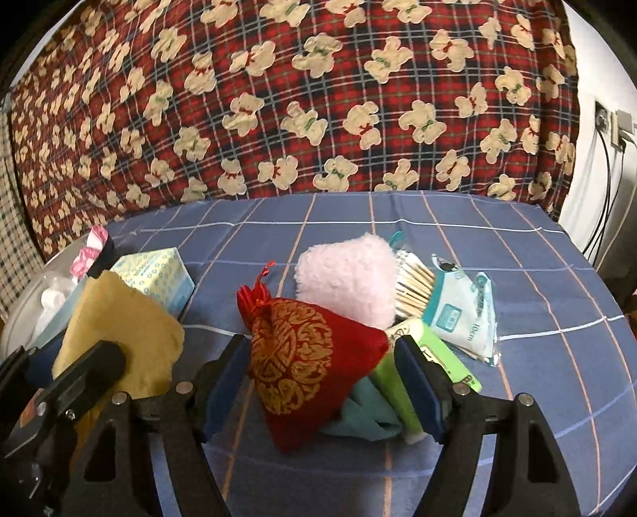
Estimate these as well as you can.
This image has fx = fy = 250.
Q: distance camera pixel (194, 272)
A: 249 millimeters.
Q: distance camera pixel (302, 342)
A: 117 millimeters.
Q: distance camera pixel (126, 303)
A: 82 millimeters.
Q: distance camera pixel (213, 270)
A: 248 millimeters.
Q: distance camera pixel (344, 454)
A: 109 millimeters.
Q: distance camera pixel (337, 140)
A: 341 millimeters.
